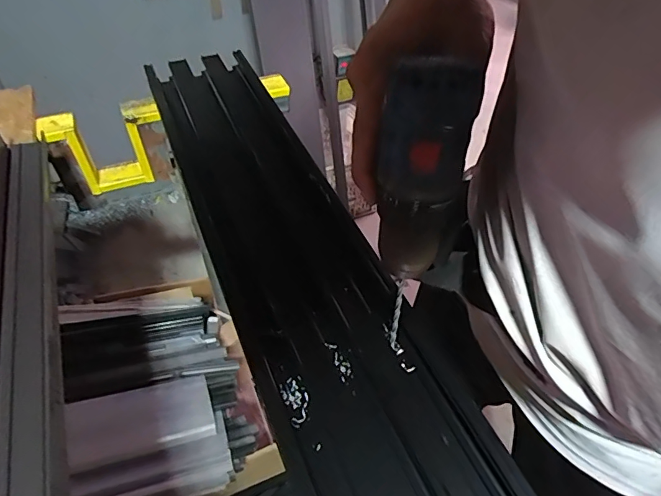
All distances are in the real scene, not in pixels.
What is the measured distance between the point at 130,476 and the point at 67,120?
50.6 cm

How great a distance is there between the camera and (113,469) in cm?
67.2

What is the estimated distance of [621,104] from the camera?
0.18m

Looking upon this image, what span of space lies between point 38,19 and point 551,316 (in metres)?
1.37

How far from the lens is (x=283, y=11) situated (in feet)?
3.88

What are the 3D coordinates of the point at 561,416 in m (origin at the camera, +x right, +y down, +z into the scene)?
(0.183, 0.134, 0.362)

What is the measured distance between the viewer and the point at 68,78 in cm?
136.4

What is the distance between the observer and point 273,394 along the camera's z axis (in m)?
0.35

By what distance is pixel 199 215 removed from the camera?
0.49m

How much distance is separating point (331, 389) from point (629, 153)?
0.832ft

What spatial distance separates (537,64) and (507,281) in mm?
137

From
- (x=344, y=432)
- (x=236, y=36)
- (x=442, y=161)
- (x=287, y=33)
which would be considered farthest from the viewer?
(x=236, y=36)

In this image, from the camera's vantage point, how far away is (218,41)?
1.46 metres

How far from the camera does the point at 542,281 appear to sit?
28.0 centimetres

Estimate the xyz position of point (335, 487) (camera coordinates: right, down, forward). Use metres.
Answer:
(0.003, 0.162, 0.309)

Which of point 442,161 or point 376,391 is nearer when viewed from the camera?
point 442,161

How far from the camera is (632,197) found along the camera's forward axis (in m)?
0.19

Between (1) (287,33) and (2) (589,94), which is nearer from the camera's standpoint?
(2) (589,94)

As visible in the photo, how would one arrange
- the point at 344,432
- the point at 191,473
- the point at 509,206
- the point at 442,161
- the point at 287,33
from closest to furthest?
the point at 442,161 < the point at 509,206 < the point at 344,432 < the point at 191,473 < the point at 287,33

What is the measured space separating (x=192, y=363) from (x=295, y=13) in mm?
936

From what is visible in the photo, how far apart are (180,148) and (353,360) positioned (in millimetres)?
343

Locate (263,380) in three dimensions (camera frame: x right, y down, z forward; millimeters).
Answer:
(-52, 103, 357)
